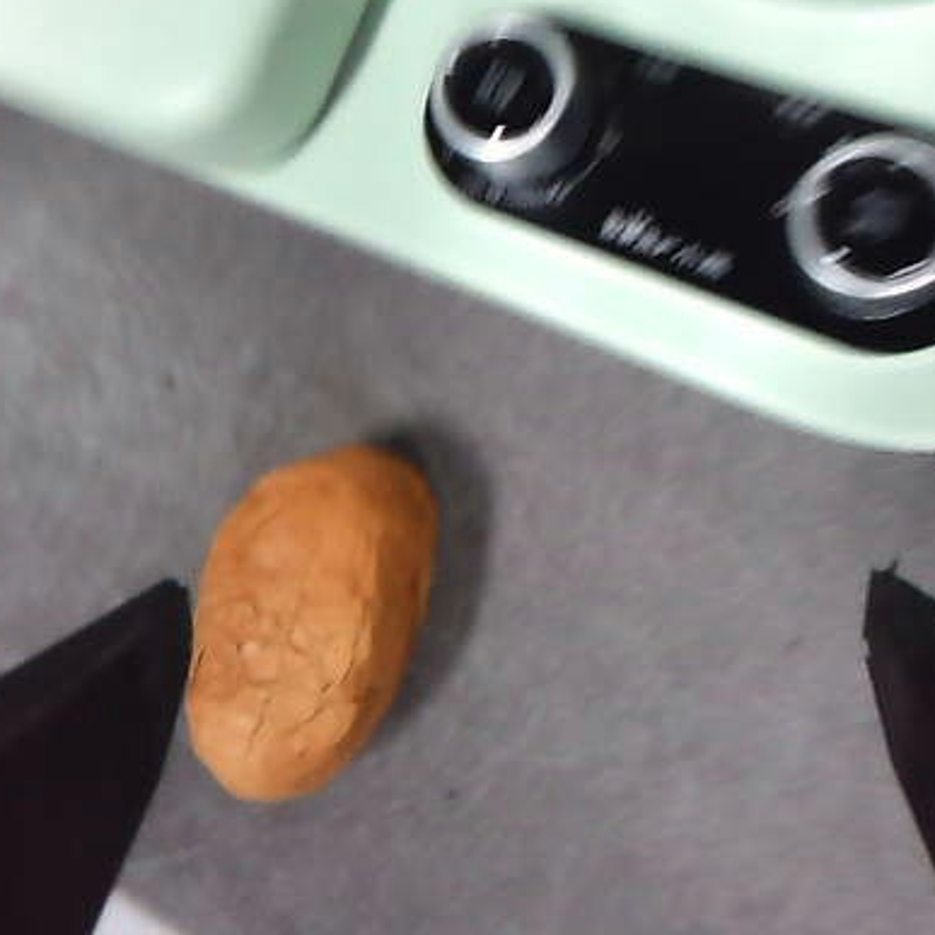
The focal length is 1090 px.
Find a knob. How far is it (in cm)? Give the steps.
Location: (510, 102)
Opposite edges: (481, 25), (537, 183)
Apparent size = √((537 − 481)² + (183 − 25)²) = 168 px
Physical size ≈ 3.7 cm
Depth = focal length × physical size ÷ apparent size = 1090 × 3.7 ÷ 168 = 24.0 cm
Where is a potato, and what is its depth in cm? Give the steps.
Location: (317, 573)
Opposite edges: (272, 798), (341, 450)
Apparent size = √((341 − 272)² + (798 − 450)²) = 355 px
Physical size ≈ 8.6 cm
Depth = focal length × physical size ÷ apparent size = 1090 × 8.6 ÷ 355 = 26.4 cm
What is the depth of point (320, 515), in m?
0.27
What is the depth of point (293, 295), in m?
0.33
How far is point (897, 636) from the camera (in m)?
0.11
